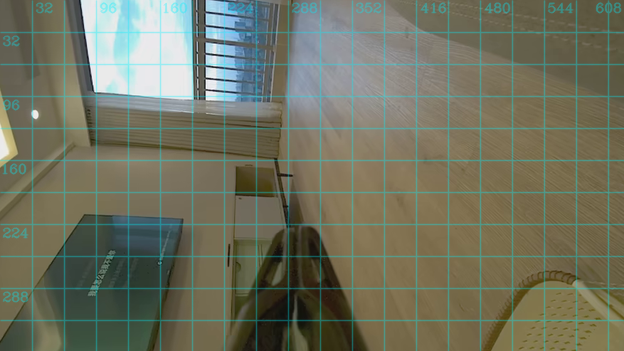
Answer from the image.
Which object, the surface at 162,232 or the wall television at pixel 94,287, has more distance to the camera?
the surface at 162,232
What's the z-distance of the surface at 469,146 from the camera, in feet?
2.5 feet
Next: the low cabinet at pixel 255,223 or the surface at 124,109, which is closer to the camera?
the low cabinet at pixel 255,223
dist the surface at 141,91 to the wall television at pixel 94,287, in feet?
8.2 feet
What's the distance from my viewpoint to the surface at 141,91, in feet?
12.5 feet
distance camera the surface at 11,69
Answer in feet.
9.6 feet
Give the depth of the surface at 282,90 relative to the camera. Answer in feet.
12.3 feet
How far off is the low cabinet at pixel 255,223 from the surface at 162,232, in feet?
2.7 feet
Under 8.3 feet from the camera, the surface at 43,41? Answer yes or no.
no
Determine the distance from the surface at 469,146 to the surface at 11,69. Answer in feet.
12.5 feet
